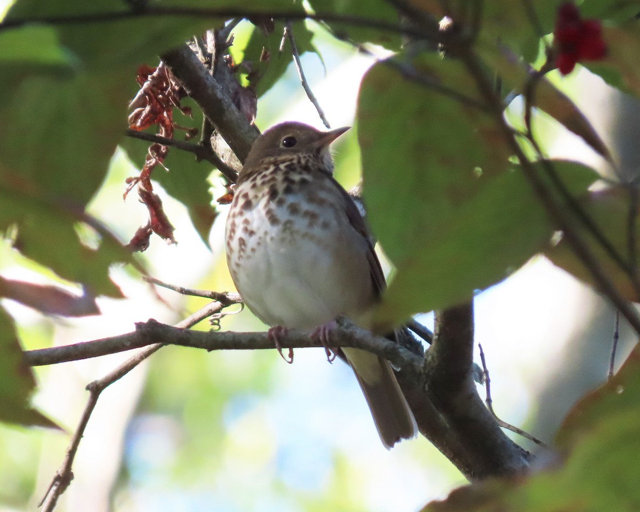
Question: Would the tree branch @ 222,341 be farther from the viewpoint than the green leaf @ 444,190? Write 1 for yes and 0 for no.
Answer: 1

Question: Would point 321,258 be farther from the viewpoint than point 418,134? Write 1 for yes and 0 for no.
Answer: 1

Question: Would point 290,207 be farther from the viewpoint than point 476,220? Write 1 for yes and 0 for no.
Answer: 1

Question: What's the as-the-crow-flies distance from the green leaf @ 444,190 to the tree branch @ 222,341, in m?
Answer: ~0.291 m

